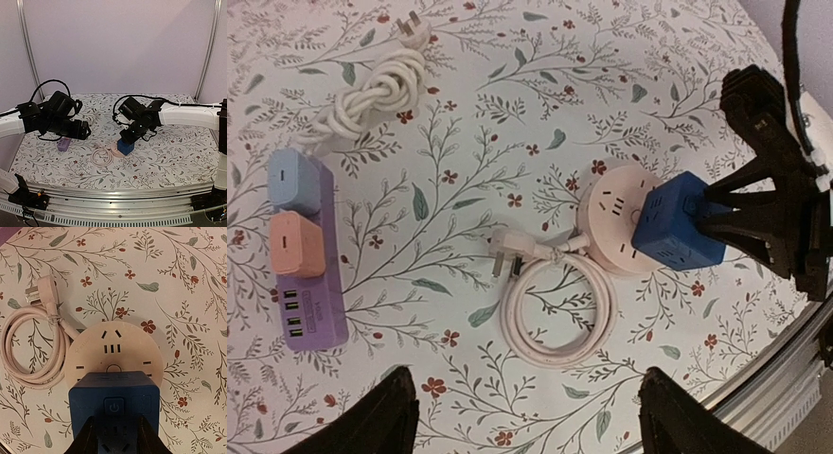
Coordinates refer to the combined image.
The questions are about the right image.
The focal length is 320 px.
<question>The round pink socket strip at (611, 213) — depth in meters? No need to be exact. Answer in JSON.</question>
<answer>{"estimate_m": 0.28}</answer>
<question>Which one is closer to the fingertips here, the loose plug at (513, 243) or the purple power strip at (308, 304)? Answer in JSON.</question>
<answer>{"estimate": "loose plug"}</answer>
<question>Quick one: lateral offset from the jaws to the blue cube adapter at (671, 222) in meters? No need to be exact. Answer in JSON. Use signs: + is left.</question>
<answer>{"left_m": -0.11}</answer>
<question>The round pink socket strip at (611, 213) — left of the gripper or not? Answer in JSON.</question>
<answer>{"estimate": false}</answer>
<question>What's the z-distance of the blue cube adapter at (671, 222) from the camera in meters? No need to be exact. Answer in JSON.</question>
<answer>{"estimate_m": 0.22}</answer>
